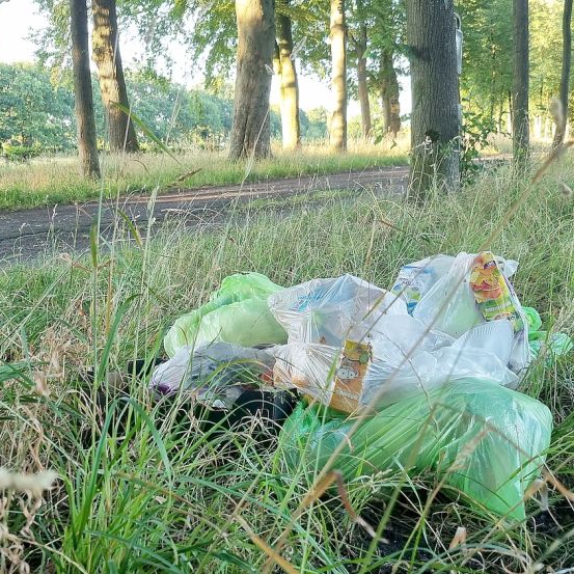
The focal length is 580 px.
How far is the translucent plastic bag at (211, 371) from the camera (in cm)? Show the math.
Opposite edges: (154, 369), (263, 383)
Real size ≈ 31.6 cm
Size in the image = √((263 − 154)² + (383 − 369)²) = 110 px
Distance = focal length × real size / size in the image = 580 × 31.6 / 110 = 166.6 cm
